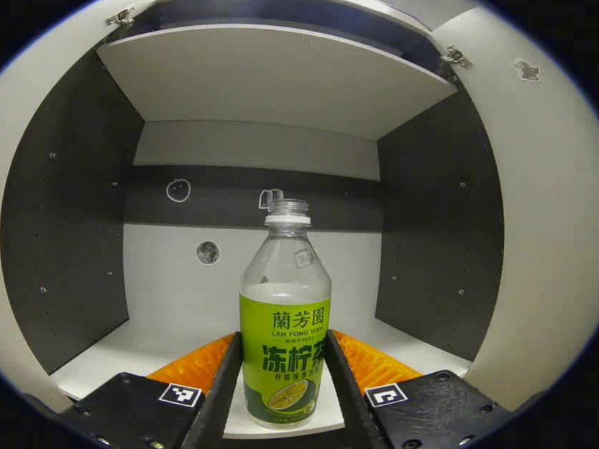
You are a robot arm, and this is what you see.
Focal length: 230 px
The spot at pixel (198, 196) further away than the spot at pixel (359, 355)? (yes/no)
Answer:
yes
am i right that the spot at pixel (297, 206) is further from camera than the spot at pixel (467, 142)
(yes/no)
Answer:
no
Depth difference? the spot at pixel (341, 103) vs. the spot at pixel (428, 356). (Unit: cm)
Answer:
Just about 7.5 centimetres.
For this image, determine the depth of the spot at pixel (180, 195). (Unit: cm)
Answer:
I'd estimate 33.5 centimetres.
